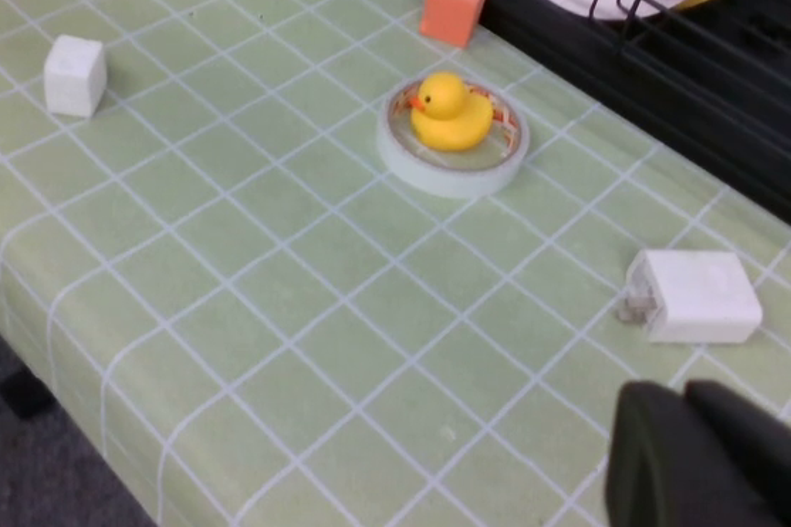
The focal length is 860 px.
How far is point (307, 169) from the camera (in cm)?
49.8
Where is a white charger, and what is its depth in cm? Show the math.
Position in the image: (695, 296)
Edge pixels: (621, 296), (756, 296)
Size in the image = 756 - 621 = 135 px
Physical size: about 6.8 cm
Depth = focal length * physical size / size in the image = 860 * 6.8 / 135 = 43.3 cm
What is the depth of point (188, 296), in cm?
43.6
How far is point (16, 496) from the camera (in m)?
1.112
